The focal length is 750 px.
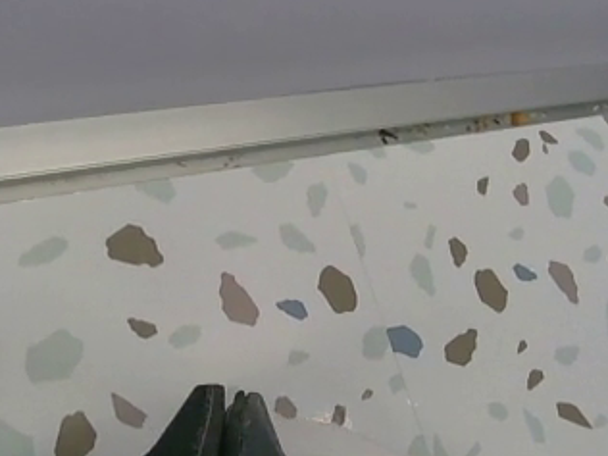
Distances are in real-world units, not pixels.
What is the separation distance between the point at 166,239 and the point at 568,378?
17.6 centimetres

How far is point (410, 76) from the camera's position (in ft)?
1.078

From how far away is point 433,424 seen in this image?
0.914 feet

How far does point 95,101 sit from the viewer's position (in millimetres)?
262

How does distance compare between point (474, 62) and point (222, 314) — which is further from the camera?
point (474, 62)

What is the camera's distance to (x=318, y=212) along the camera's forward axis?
0.292 m

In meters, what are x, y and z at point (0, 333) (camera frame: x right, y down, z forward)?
(-0.095, 0.033, 0.228)

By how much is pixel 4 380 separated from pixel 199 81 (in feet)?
0.408

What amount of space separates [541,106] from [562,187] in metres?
0.043

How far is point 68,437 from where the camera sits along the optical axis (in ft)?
0.735

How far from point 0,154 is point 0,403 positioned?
84 millimetres

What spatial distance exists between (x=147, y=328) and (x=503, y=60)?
0.674 feet

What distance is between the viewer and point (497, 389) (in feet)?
0.970

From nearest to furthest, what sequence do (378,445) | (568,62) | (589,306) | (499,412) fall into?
1. (378,445)
2. (499,412)
3. (589,306)
4. (568,62)

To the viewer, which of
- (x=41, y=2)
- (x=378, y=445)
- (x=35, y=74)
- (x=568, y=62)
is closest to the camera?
(x=41, y=2)

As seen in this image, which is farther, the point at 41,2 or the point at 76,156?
the point at 76,156

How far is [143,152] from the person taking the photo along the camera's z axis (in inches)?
10.75

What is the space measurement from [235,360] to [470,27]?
16.9 centimetres

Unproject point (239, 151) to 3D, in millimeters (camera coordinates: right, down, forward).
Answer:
(-25, -29, 290)

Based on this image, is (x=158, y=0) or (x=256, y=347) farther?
(x=256, y=347)

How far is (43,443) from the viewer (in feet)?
0.724

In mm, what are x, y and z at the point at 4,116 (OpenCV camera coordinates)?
(-101, -37, 250)

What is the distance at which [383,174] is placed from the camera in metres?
0.312
